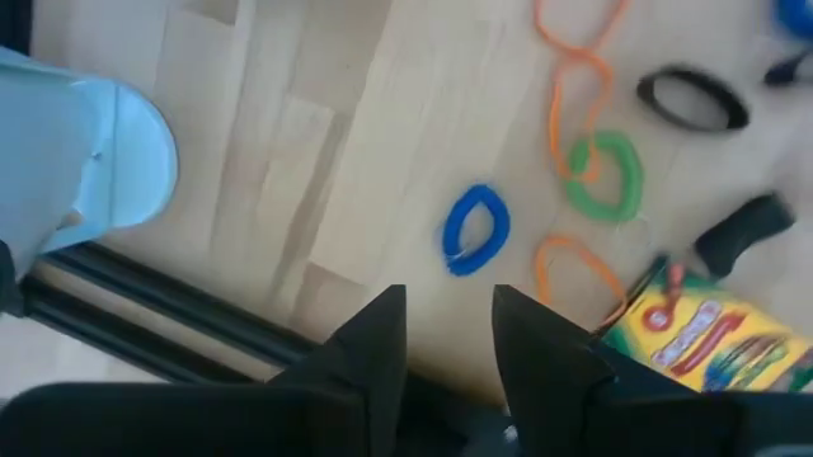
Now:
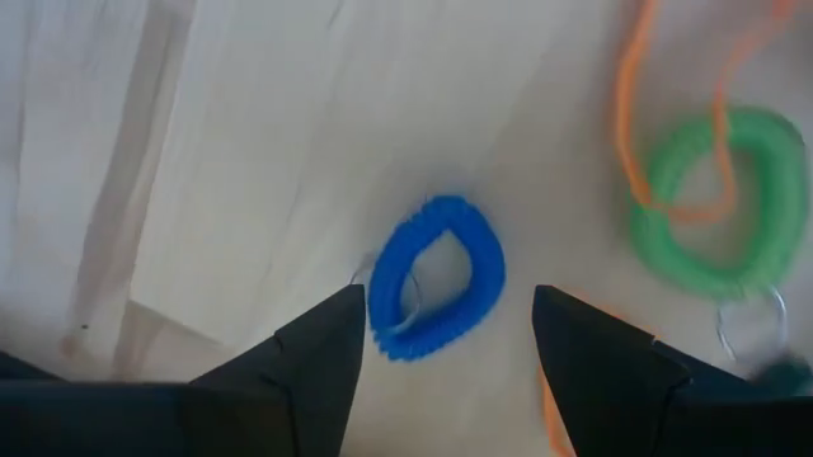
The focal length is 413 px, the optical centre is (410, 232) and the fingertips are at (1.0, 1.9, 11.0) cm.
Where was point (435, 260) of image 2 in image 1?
[475, 219]
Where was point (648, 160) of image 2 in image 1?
[568, 157]
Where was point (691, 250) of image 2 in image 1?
[596, 198]
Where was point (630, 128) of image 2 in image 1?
[557, 146]
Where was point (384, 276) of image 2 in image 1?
[449, 230]
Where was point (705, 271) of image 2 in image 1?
[605, 209]
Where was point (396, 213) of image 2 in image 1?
[454, 196]
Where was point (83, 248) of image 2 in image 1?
[287, 235]
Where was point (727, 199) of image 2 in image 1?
[607, 171]
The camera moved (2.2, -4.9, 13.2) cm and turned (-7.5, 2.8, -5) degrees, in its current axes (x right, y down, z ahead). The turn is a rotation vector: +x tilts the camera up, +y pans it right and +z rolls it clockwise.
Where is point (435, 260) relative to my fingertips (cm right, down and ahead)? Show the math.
Match in image 1: (475, 219)
Lens distortion: small
Without the rotation = (475, 219) rotated by (7.5, -2.8, 5) degrees = (458, 170)
Shift in y = 170 - 260 = -90 px
Pixels from centre = 170 - 232 = -62 px
Depth = (focal length * move down - pixels from centre * move ahead) / shift = (413 * (-4.9) - (-62) * 13.2) / (-90) = (-2023.7 - (-818.4)) / (-90) = -1205.3 / (-90) = 13.4 cm
Right of the camera = (x - centre x) * depth / focal length = (435 - 410) * 13.4 / 413 = 0.8 cm
Down from the camera = (y - centre y) * depth / focal length = (260 - 232) * 13.4 / 413 = 0.9 cm
Offset = (right, down, depth) - fingertips = (0.8, 0.9, 13.4) - (1.0, 1.9, 11.0) = (-0.2, -1.0, 2.4) cm
Between the fingers? no
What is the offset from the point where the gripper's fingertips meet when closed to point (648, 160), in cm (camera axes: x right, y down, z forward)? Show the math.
Match in image 1: (568, 157)
Lens distortion: small
Without the rotation = (568, 157) rotated by (7.5, -2.8, 5) degrees = (558, 115)
Shift in x = 558 - 648 = -90 px
Pixels from centre = 558 - 410 = 148 px
Depth = (focal length * move right - pixels from centre * move ahead) / shift = (413 * 2.2 - 148 * 13.2) / (-90) = (908.6 - 1953.6) / (-90) = -1045 / (-90) = 11.6 cm
Right of the camera = (x - centre x) * depth / focal length = (648 - 410) * 11.6 / 413 = 6.7 cm
Down from the camera = (y - centre y) * depth / focal length = (160 - 232) * 11.6 / 413 = -2.0 cm
Offset = (right, down, depth) - fingertips = (6.7, -2.0, 11.6) - (1.0, 1.9, 11.0) = (5.7, -3.9, 0.6) cm
Between the fingers? no
